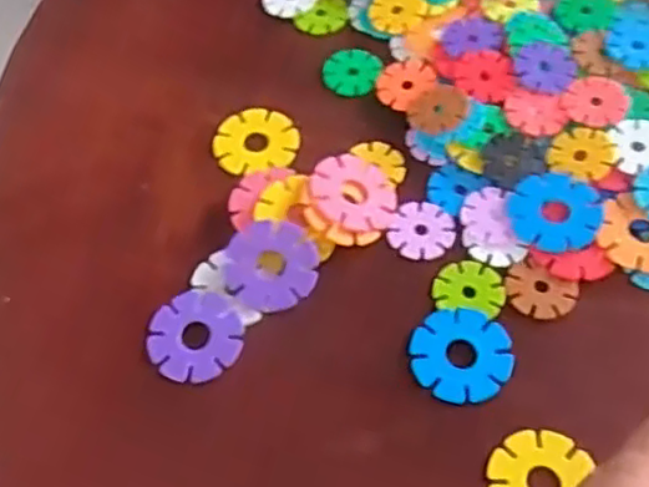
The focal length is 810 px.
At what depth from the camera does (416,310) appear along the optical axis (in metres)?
0.375

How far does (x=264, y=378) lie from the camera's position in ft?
1.182

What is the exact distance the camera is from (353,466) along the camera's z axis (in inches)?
13.52

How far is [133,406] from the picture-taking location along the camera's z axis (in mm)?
352

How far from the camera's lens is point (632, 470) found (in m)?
0.227

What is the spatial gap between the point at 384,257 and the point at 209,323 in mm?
88

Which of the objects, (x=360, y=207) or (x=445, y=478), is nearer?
(x=445, y=478)

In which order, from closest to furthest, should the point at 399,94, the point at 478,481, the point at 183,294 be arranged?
the point at 478,481, the point at 183,294, the point at 399,94

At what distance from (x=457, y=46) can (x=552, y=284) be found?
0.471ft

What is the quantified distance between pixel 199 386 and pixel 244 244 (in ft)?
0.233

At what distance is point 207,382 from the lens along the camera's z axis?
1.182 ft

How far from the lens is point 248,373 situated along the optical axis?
36.1cm

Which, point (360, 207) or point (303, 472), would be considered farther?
point (360, 207)

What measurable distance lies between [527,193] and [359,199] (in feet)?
0.270

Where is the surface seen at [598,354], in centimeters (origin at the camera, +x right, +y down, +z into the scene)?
(12.1, 4.9, 36.5)

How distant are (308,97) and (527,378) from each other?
191 millimetres

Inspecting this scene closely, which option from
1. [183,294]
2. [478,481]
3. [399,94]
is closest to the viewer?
[478,481]

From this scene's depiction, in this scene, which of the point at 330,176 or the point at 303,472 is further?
the point at 330,176

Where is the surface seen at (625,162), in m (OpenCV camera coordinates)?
(0.147, -0.039, 0.404)

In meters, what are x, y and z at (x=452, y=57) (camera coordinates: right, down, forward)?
(0.069, -0.100, 0.441)

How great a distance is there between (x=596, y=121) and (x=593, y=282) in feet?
0.286

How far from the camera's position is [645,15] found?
451 mm

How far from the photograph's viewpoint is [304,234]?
0.384m
